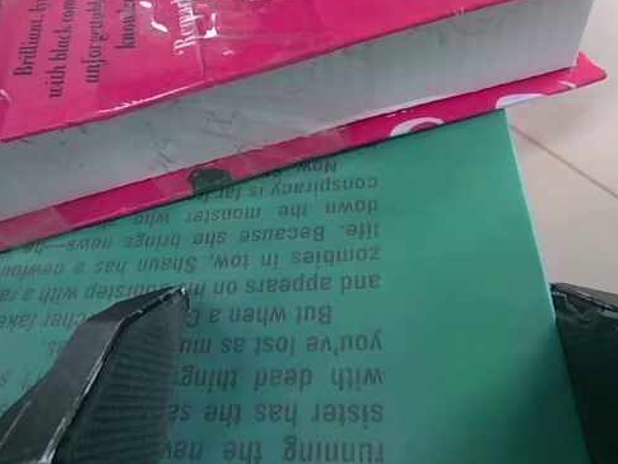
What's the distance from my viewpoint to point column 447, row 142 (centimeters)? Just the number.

12.0

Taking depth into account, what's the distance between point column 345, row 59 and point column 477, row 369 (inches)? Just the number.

2.8

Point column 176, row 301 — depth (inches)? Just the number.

3.8

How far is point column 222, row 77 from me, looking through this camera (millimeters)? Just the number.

107

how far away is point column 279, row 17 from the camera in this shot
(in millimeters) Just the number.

112

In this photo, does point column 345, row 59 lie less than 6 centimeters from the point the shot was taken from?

no

